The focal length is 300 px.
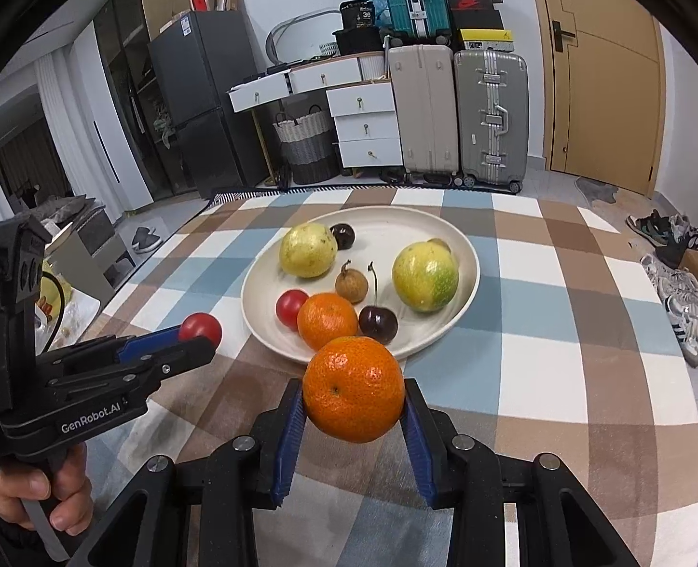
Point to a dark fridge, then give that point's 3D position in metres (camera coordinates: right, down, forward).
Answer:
[188, 107], at (-1.093, -1.252, 1.565)

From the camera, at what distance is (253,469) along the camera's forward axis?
66 millimetres

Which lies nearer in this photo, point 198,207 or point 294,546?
point 294,546

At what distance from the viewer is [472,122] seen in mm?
1171

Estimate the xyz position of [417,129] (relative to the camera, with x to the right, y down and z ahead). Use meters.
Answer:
(0.334, -0.782, 1.320)

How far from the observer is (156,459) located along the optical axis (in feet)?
0.194

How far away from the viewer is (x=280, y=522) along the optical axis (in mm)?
120

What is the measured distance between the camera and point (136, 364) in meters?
0.123

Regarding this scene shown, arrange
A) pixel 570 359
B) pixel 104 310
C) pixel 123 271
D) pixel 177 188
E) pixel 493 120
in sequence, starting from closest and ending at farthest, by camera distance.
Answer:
pixel 570 359 < pixel 104 310 < pixel 493 120 < pixel 123 271 < pixel 177 188

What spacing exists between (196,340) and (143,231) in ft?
7.007

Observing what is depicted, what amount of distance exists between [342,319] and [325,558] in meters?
0.143

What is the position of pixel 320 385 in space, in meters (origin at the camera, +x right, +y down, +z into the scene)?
(-0.010, 0.036, 0.101)

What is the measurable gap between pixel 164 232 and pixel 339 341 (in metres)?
2.270

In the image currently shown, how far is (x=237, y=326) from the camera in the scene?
0.812 ft

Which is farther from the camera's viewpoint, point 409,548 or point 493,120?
point 493,120

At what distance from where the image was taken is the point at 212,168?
6.130ft

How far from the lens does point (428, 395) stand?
0.554 ft

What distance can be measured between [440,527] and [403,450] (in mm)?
51
